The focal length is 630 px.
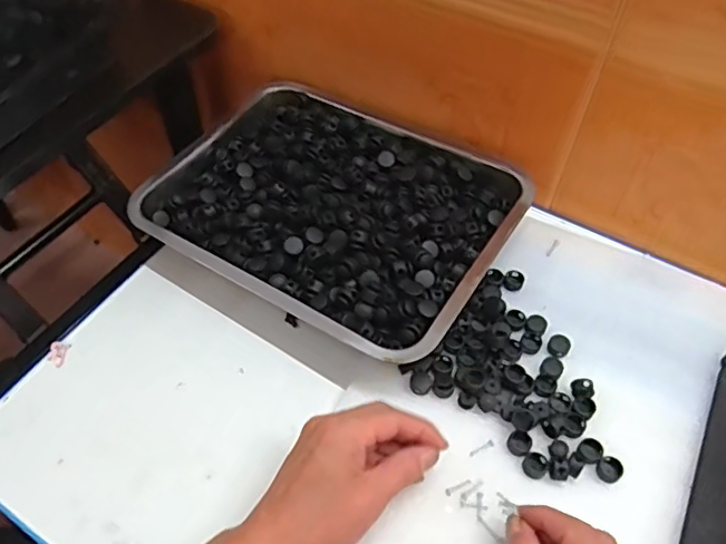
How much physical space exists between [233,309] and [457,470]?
234 millimetres

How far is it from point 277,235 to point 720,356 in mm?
376

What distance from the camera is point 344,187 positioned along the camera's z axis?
0.581 metres

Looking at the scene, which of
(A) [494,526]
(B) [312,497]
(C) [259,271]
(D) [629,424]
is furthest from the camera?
(C) [259,271]

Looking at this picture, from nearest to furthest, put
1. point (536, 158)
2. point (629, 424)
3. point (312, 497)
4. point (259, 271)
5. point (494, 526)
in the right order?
point (312, 497), point (494, 526), point (629, 424), point (259, 271), point (536, 158)

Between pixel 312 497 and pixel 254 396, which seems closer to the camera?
pixel 312 497

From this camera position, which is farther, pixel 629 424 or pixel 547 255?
pixel 547 255

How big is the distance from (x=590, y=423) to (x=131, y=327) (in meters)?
0.383

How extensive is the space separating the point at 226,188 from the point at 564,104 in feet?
1.010

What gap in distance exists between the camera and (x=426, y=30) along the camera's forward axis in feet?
1.906

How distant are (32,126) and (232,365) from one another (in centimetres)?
28.2

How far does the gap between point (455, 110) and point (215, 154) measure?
240mm

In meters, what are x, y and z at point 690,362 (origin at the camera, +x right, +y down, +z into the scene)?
(0.262, 0.073, 0.516)

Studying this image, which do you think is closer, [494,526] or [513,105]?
[494,526]

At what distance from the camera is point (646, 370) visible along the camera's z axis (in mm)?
511

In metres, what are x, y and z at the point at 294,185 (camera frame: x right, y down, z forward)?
(-0.063, -0.080, 0.578)

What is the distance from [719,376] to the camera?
50.9cm

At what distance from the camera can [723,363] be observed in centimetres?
51.4

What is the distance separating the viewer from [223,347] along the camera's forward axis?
0.532 meters

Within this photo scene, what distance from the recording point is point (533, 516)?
401 mm

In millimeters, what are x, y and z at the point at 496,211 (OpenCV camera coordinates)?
(122, -56, 581)

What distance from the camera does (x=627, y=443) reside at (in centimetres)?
47.2

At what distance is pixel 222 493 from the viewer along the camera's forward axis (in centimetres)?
45.4
